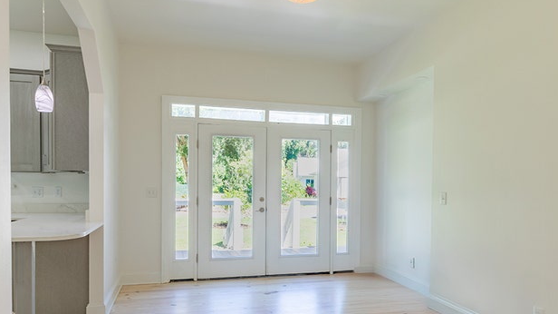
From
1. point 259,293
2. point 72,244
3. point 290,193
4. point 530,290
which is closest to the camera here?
point 530,290

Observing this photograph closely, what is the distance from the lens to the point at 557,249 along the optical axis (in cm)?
250

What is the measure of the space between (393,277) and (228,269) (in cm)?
219

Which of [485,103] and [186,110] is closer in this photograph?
[485,103]

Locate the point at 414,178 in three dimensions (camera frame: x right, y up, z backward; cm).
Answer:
(168, -26, -443)

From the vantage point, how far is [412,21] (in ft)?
12.7

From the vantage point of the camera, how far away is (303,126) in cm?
504

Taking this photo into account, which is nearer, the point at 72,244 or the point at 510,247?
the point at 510,247

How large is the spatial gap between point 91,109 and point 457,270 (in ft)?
12.3

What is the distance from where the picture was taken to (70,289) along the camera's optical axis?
3.37 metres

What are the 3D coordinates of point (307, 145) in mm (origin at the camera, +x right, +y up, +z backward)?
(407, 158, -5063)

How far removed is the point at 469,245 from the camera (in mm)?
3251

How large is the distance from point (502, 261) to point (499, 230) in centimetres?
25

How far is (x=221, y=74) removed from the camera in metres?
4.80

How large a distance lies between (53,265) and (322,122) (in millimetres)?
3543

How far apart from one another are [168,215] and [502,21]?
13.4 feet

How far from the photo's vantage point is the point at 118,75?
4446mm

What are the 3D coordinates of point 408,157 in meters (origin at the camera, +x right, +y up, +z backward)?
(1.65, -0.01, -4.57)

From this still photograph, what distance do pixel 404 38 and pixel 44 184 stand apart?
4497 mm

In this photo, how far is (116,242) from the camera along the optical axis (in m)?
4.18

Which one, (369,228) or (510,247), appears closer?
(510,247)

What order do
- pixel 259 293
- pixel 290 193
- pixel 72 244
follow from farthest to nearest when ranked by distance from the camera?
pixel 290 193, pixel 259 293, pixel 72 244

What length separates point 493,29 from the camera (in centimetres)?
307
